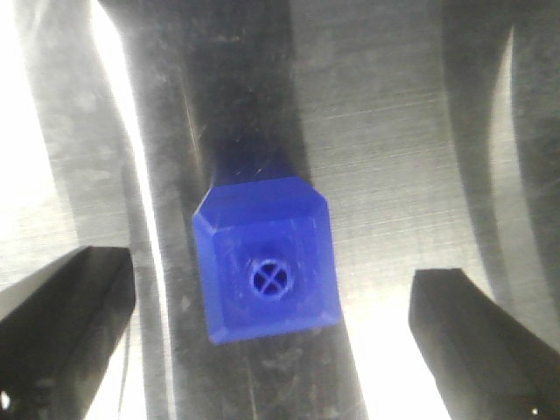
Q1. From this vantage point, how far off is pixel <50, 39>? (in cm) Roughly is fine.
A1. 18 cm.

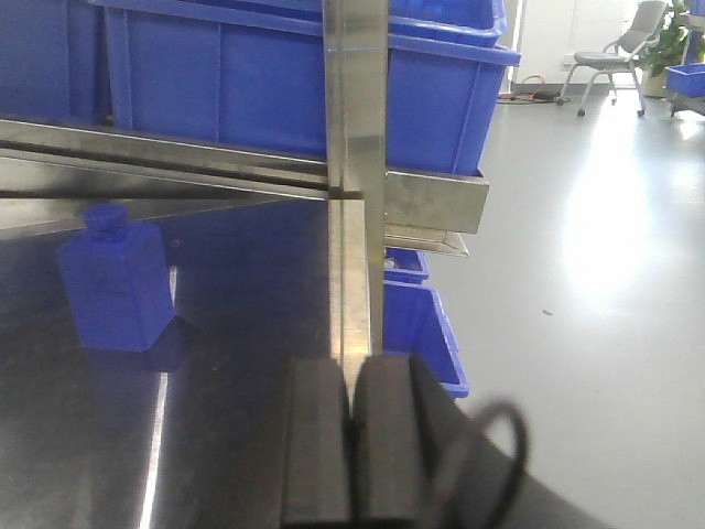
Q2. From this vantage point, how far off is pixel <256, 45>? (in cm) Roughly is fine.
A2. 60 cm.

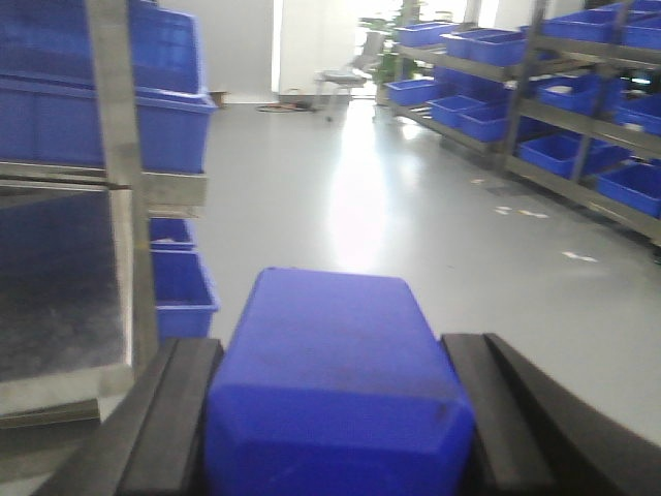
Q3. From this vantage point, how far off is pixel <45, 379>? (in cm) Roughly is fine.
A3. 50 cm.

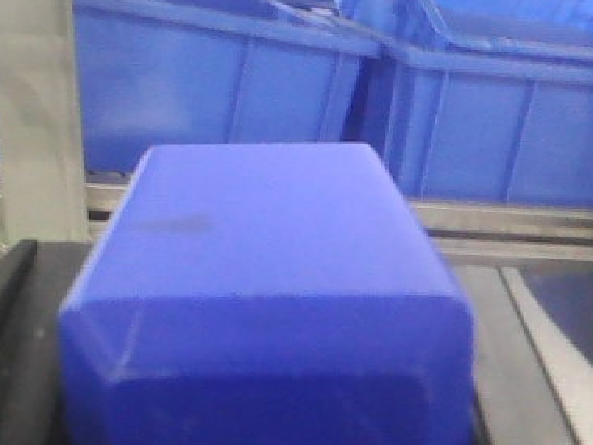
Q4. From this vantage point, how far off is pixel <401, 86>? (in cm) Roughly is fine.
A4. 76 cm.

